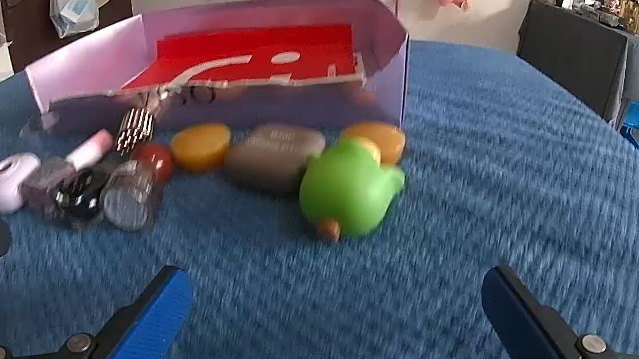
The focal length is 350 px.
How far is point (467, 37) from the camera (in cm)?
140.7
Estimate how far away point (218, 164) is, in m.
0.195
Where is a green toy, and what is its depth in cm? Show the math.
Pixel: (352, 189)
Edge pixels: (322, 227), (374, 145)
Apparent span = √((374 − 322)² + (227 − 145)²) = 97 px
Physical span ≈ 4.3 cm
Depth = focal length × physical span / apparent span = 350 × 4.3 / 97 = 15.5 cm
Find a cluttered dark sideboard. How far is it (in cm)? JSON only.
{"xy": [622, 45], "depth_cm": 76.2}
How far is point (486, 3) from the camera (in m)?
1.320
